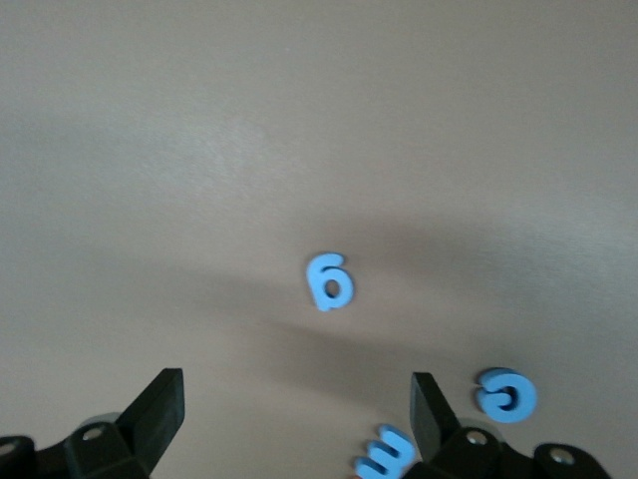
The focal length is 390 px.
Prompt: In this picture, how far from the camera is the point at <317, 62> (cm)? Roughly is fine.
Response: Approx. 22 cm

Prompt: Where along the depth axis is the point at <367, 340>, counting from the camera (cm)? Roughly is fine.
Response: Approx. 24 cm

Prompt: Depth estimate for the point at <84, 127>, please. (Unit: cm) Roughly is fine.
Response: Approx. 24 cm

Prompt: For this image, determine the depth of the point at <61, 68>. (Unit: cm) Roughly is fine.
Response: Approx. 23 cm

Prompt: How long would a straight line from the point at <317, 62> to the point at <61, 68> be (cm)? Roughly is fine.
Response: Approx. 16 cm

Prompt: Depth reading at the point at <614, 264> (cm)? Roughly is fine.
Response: Approx. 23 cm

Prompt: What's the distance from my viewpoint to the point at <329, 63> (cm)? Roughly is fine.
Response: Approx. 22 cm

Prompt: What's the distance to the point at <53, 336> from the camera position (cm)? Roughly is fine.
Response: Approx. 25 cm

